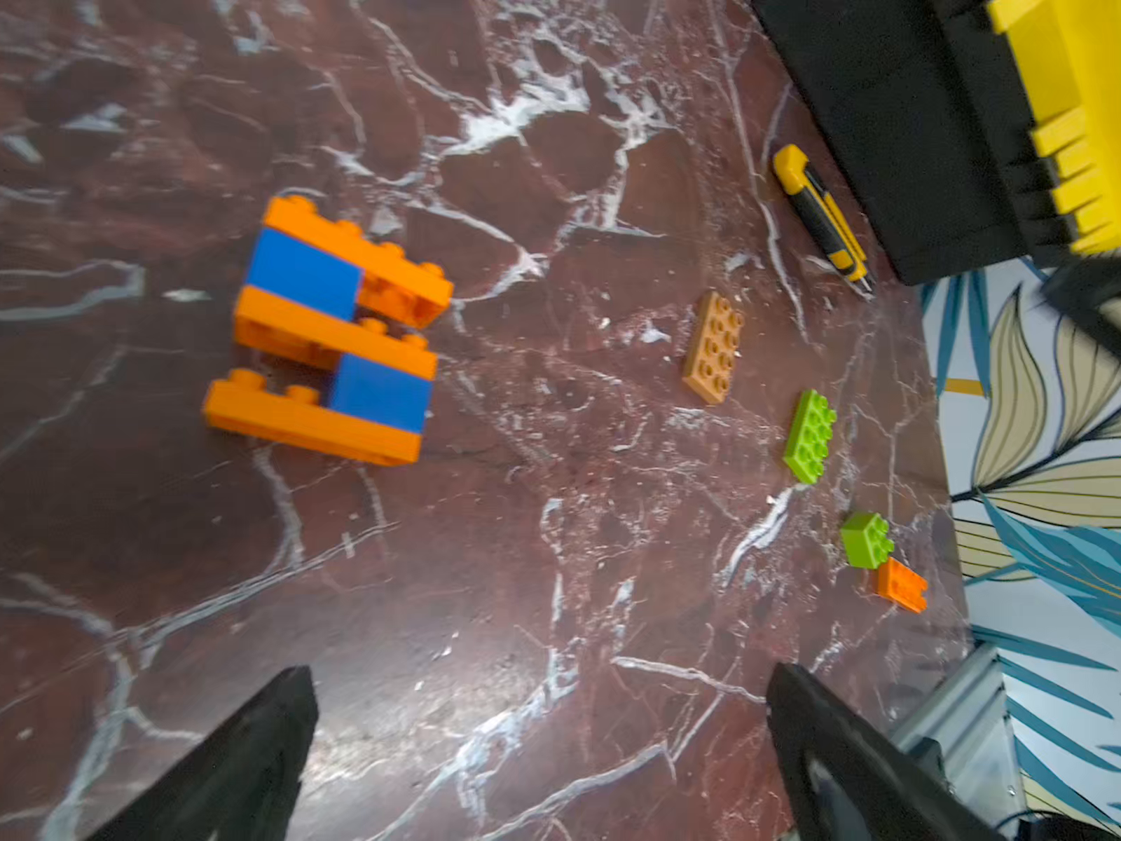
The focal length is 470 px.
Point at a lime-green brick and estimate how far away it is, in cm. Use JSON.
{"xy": [810, 433], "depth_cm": 35.3}
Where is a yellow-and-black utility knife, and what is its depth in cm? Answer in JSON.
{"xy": [796, 173], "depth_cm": 38.2}
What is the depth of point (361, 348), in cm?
16.2
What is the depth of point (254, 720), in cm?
7.7
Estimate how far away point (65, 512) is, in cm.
13.9
